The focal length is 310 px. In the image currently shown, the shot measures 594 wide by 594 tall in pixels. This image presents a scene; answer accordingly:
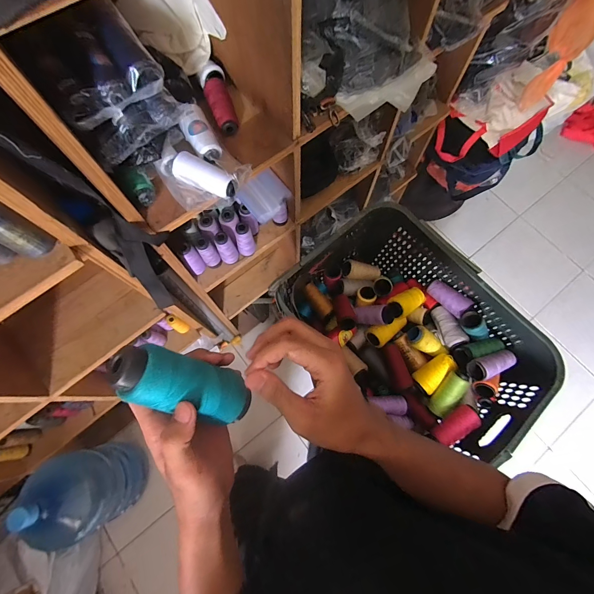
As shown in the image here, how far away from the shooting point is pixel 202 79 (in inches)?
23.62

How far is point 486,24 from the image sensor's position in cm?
78.7

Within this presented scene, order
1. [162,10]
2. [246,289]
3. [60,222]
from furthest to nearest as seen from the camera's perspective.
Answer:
1. [246,289]
2. [162,10]
3. [60,222]

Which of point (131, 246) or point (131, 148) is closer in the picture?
point (131, 148)

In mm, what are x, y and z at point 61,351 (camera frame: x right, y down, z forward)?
(-583, 134, 756)

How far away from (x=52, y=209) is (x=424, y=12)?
2.406 ft

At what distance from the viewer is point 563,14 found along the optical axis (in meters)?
0.76

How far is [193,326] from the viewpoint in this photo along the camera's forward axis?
104.8 centimetres

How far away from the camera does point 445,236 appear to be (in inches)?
60.97

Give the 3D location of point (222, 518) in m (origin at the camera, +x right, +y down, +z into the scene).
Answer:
(-0.065, 0.194, 0.268)

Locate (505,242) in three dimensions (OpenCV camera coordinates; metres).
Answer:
(1.034, -0.270, 1.519)

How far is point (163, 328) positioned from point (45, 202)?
0.64m

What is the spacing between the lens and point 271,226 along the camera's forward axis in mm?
868

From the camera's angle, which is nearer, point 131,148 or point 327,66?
point 131,148

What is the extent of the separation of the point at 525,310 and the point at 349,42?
1.41m

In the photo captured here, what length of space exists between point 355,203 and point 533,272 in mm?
1009

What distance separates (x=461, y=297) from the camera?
0.73 metres

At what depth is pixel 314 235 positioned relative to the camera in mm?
1043

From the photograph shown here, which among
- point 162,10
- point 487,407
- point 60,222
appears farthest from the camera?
point 487,407

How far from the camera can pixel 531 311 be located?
1.44 metres

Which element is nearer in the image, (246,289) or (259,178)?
(259,178)

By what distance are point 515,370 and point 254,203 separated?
721 millimetres

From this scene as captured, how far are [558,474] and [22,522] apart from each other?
5.934ft
